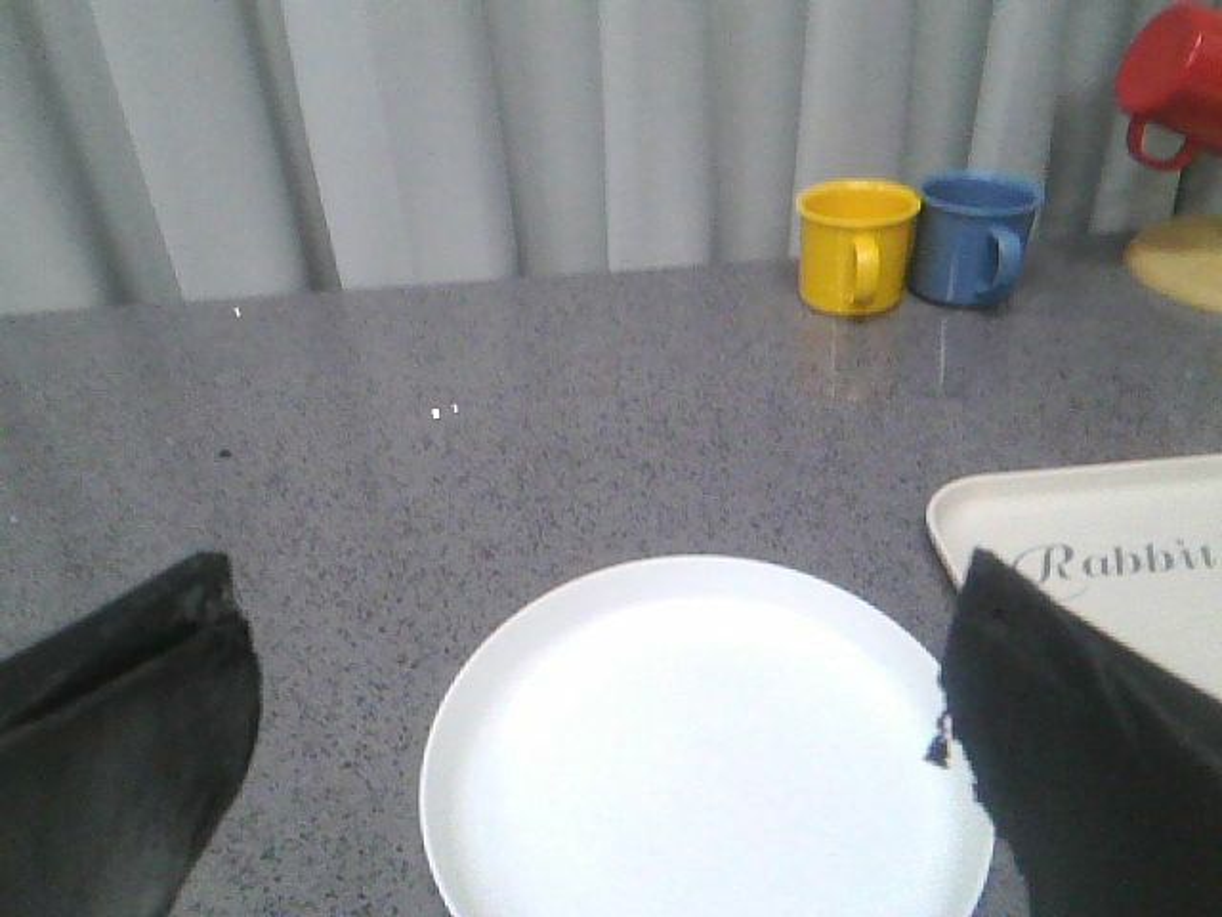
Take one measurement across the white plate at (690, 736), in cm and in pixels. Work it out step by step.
Physical span ≈ 17.5 cm
Edge pixels: (430, 736), (930, 736)
Span in the image = 930 - 430 = 500 px
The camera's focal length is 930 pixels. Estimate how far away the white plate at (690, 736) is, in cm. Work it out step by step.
Depth = focal length · physical span / span in the image = 930 · 17.5 / 500 = 32.5 cm
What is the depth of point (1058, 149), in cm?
67.3
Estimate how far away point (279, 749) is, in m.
0.349
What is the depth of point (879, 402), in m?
0.515
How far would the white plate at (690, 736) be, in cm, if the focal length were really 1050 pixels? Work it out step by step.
Depth = focal length · physical span / span in the image = 1050 · 17.5 / 500 = 36.8 cm
